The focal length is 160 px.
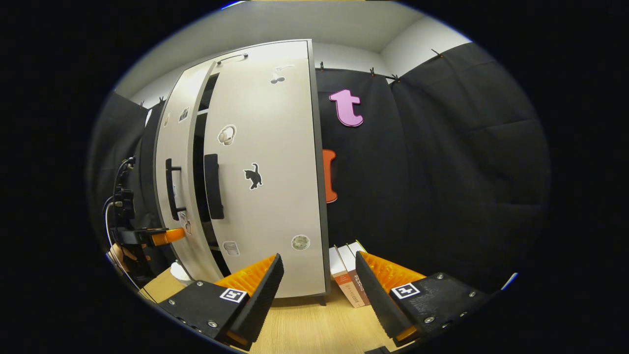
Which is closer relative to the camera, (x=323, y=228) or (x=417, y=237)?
(x=323, y=228)

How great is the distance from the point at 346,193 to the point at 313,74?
0.697 m

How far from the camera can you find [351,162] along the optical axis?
0.870 meters

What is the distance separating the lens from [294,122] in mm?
313

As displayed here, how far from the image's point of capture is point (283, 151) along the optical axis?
30.9cm

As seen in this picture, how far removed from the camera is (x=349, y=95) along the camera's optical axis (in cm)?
87.7

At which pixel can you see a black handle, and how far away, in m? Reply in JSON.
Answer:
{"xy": [212, 186], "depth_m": 0.239}

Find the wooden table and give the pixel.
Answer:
[305,324]

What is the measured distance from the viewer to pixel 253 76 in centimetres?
29.1

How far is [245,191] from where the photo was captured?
0.954 ft

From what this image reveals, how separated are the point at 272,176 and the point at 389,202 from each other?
80.6 centimetres

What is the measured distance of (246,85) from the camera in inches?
11.32

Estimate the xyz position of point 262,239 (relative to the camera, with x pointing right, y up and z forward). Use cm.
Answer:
(-11.3, -14.1, 30.1)

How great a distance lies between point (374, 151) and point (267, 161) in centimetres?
75.1

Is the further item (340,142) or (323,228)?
(340,142)

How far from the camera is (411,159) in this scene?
0.901 metres

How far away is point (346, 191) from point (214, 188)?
0.725 meters

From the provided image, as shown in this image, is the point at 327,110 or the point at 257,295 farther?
the point at 327,110

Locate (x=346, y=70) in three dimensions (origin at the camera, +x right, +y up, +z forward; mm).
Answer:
(243, 969, 911)

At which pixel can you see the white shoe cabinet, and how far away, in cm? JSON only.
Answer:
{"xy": [265, 167], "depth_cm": 30.1}
